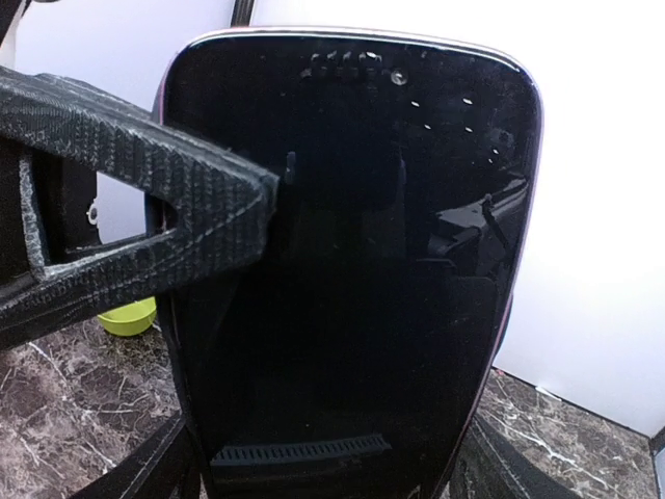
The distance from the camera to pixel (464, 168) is 2.5 inches.
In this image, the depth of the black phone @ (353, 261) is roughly 2.7 inches.
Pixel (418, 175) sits 2.5 inches from the camera.
